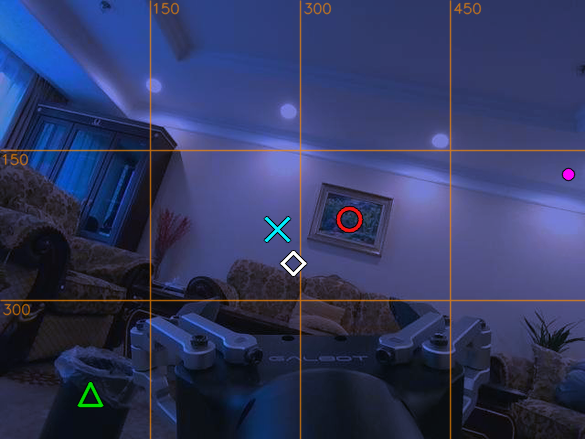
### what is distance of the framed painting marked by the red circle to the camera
About 3.9m from the camera.

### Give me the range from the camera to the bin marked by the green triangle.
The depth is 1.0m.

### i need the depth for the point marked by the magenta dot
The camera is 3.5m from the point marked by the magenta dot.

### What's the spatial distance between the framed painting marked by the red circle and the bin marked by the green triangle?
Estimated: 3.2m.

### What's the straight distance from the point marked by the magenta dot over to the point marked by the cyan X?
Roughly 3.0m.

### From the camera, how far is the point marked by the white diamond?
Estimated at 3.8m.

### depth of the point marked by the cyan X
About 3.9m.

